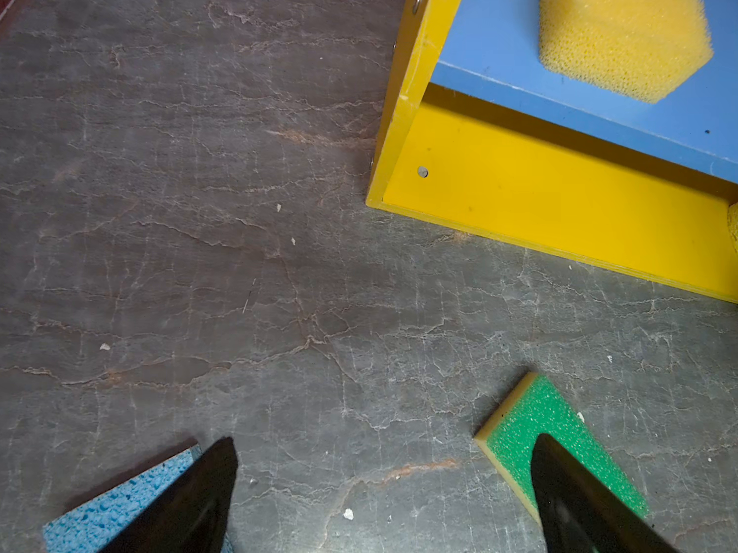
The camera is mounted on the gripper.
[request] On which side, left or right, of the fingers is the yellow bottom board at [523, 181]? Tell me briefly.
[reply] Looks like right.
[request] Operator question: how far should I jog the arm left/right and up/down to center on the blue board at [734, 101]? Answer in a sentence.
[reply] Translate 19.7 centimeters right and 8.0 centimeters up.
[request] Quick one: is the blue foam sponge at [86, 529] leftward of the tool tip? True or false?
[reply] True.
[request] Horizontal alignment with the bright green sponge at [533, 412] requires moving which way, left or right? Tell me briefly.
[reply] Right, judging by the image.
[request] where's the yellow sponge at [622, 29] from the tool tip, lateral vertical and depth
Answer in a sentence.
[reply] Go 10.2 centimeters right, 10.8 centimeters up and 10.7 centimeters forward.
[request] How much distance separates the camera from the yellow bottom board at [523, 181]? Tell me briefly.
[reply] Approximately 30.8 centimeters.
